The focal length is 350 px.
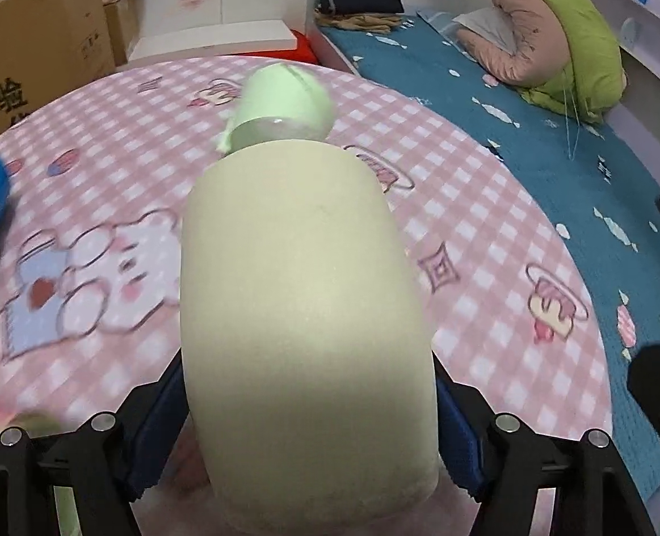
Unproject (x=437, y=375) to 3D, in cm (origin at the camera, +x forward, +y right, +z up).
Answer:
(9.9, 3.3, -3.2)

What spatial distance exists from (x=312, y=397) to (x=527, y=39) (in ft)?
4.572

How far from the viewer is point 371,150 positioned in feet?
0.777

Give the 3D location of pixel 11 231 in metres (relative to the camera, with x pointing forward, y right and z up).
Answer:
(0.161, -0.216, 0.024)

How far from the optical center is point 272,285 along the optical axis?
7.9cm

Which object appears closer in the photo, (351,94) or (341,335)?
(341,335)

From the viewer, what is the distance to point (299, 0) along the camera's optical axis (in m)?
1.206

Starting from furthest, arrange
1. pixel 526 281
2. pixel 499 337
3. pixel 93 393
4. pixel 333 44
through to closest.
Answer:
1. pixel 333 44
2. pixel 526 281
3. pixel 499 337
4. pixel 93 393

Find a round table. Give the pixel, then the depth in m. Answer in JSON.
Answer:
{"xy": [475, 248], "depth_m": 0.197}

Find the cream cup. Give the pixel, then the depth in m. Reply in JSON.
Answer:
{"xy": [305, 327], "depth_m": 0.075}

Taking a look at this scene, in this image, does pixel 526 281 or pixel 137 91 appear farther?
pixel 137 91

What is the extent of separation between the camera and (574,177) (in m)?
0.784

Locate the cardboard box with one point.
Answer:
(21, 48)

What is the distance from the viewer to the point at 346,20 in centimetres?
109.2

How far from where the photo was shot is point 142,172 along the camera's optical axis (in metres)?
0.201

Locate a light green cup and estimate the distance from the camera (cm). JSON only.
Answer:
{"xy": [285, 108], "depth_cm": 17.4}

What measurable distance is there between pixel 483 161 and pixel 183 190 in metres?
0.222

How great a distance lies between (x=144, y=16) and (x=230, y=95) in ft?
4.472

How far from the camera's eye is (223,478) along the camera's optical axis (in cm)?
7.3

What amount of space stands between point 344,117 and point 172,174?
0.457ft

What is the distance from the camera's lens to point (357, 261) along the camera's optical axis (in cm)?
8.7
